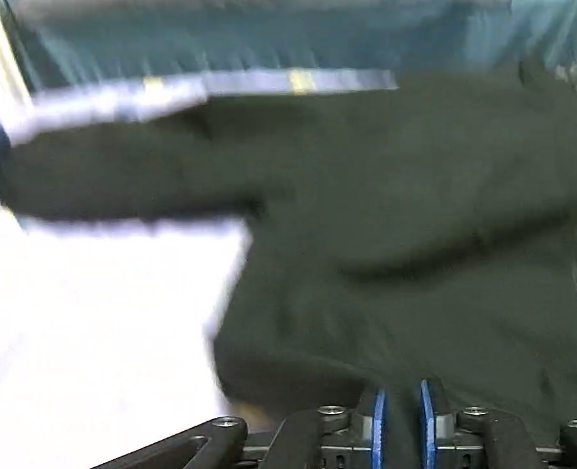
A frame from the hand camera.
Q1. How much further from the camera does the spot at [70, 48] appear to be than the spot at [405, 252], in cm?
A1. around 90.9 cm

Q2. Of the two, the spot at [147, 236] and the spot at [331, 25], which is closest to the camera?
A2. the spot at [147, 236]

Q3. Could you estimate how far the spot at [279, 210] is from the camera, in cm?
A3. around 36.9 cm

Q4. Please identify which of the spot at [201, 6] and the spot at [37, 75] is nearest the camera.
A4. the spot at [201, 6]

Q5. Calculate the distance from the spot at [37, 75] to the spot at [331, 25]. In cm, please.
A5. around 92.5 cm

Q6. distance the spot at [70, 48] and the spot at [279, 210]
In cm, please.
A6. around 121.9 cm

